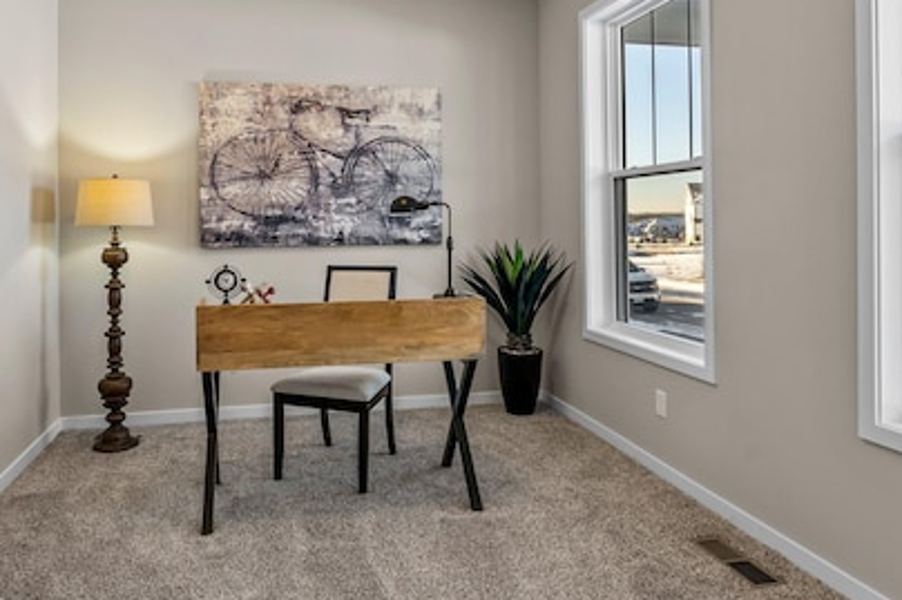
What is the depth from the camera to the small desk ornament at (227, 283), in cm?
398.3
